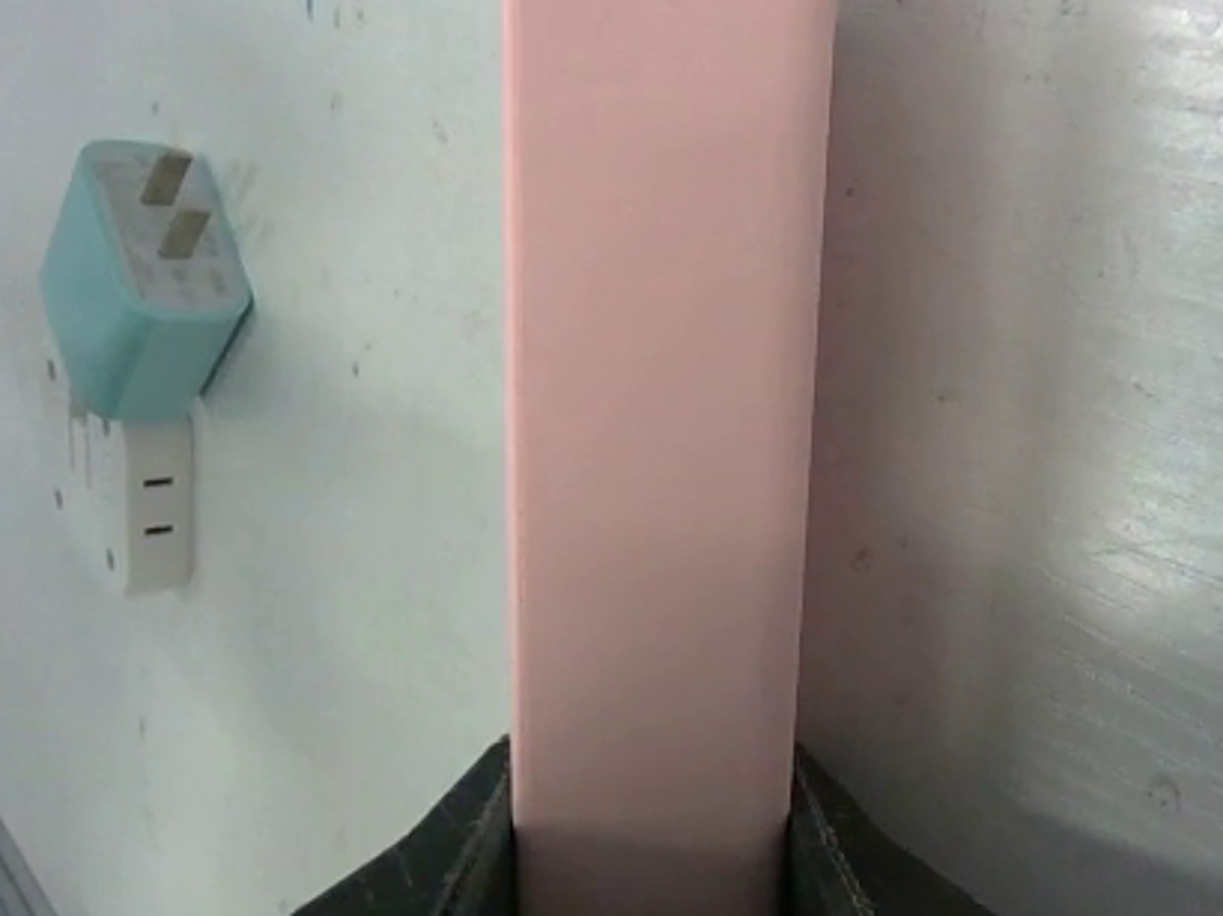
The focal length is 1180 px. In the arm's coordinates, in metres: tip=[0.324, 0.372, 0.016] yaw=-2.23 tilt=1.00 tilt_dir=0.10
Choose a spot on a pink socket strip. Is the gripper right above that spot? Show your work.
Pink socket strip: at (666, 16)
Going straight down, the gripper lands at: (736, 746)
Error right in the picture ≈ 0.031 m (measured parallel to the ground, though from here the point appears left of the landing spot)
Error up in the picture ≈ 0.078 m
Picture right, in the arm's axes = (cos(yaw), sin(yaw)) = (cos(-2.23), sin(-2.23)) = (-0.612, -0.790)
Picture up, in the arm's axes = (-sin(yaw), cos(yaw)) = (0.790, -0.612)
Move = error right × picture right + error up × picture up = 0.031 × (-0.612, -0.790) + 0.078 × (0.790, -0.612) = (0.043, -0.072) m
Goal = tip + move = (0.324, 0.372) + (0.043, -0.072) = (0.367, 0.300) m
Length of the move = √(0.043² + (-0.072)²) = 0.084 m
Lined up (within 0.02 m)? 0.084 ≥ 0.02, so no
